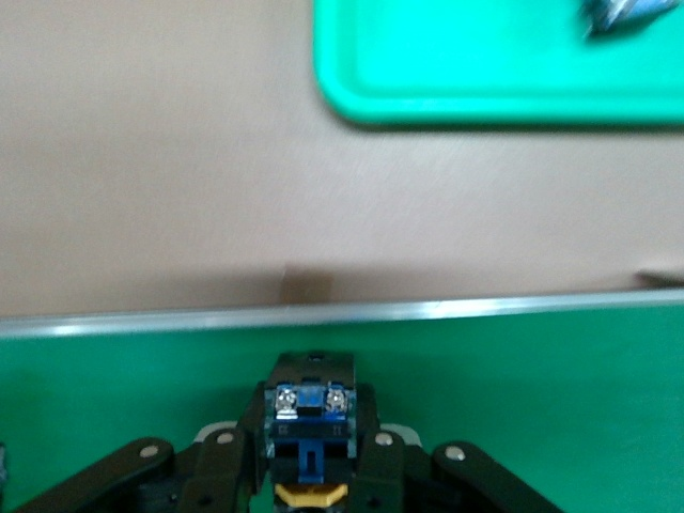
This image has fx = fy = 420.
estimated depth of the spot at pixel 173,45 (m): 0.233
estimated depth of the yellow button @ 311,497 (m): 0.125
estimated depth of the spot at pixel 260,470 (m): 0.130
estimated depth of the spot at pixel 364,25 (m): 0.226
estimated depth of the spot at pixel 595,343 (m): 0.169
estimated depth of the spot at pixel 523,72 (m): 0.224
